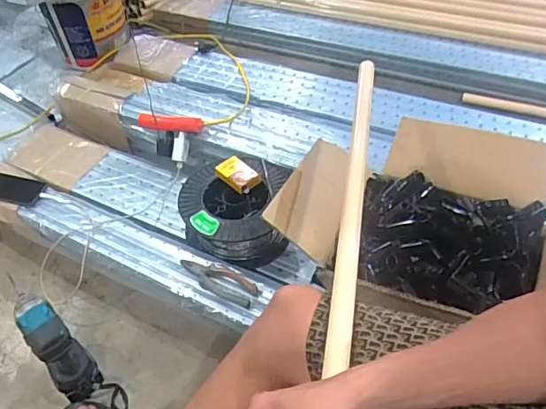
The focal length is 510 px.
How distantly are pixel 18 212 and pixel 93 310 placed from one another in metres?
0.27

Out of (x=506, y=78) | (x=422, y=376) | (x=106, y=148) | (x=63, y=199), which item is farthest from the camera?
(x=506, y=78)

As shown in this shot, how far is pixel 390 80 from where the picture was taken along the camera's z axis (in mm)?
1569

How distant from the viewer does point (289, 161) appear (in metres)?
1.16

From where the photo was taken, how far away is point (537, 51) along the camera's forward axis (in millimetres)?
1538

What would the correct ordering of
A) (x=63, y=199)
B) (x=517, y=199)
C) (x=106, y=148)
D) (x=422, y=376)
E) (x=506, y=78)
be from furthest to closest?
(x=506, y=78), (x=106, y=148), (x=63, y=199), (x=517, y=199), (x=422, y=376)

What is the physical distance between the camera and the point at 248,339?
0.66 meters

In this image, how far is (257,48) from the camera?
5.538ft

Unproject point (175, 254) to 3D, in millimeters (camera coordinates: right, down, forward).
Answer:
(-194, 99, 992)

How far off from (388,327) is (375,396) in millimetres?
125

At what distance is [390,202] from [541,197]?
258 mm

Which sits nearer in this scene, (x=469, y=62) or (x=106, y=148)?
(x=106, y=148)

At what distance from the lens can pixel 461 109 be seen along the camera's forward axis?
4.508ft

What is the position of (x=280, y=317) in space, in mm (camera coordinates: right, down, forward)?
(8, 140, 626)

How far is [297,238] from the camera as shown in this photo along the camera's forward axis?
886 mm

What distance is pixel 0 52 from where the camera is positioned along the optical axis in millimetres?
1780

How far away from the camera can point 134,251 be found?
1009 mm

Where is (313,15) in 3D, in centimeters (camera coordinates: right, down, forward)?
(13.6, -63.9, 172.4)

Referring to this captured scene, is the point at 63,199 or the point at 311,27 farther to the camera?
the point at 311,27

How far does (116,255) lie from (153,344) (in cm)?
20.0

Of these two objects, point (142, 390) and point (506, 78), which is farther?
point (506, 78)

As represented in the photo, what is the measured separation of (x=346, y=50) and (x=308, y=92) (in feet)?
0.94

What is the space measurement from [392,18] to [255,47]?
452mm
